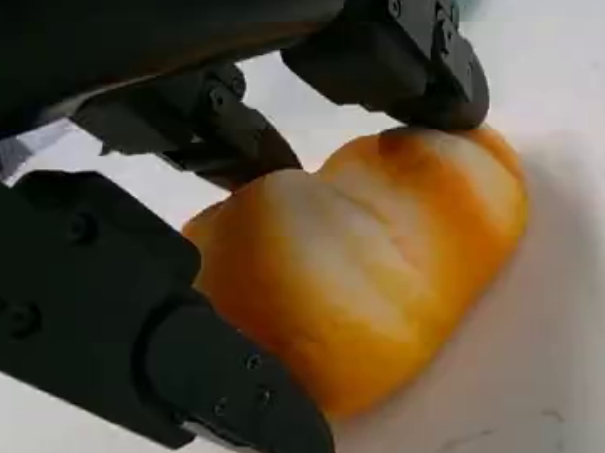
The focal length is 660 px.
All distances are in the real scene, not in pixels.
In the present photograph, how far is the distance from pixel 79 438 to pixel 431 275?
0.588 feet

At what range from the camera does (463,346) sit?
16.7cm

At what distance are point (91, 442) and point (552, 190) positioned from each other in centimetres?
19.1

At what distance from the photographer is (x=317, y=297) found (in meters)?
0.136

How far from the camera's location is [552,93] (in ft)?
0.702

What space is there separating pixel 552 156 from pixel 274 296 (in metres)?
0.104

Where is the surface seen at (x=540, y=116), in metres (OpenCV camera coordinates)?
(0.078, -0.036, 0.209)

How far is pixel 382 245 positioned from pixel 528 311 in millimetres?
44

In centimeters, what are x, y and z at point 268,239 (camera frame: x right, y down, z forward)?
(-0.7, 0.2, 13.9)

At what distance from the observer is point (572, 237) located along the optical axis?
0.167 meters

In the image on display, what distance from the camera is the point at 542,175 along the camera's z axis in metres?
0.190

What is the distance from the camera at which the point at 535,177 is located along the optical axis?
0.629ft

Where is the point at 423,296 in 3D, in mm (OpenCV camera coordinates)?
(27, 15, 146)

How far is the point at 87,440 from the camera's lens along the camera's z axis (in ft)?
0.857

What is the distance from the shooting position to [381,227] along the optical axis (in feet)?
0.486

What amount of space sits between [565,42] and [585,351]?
0.131m

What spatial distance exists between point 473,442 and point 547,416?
0.70 inches

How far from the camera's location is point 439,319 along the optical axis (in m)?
0.149
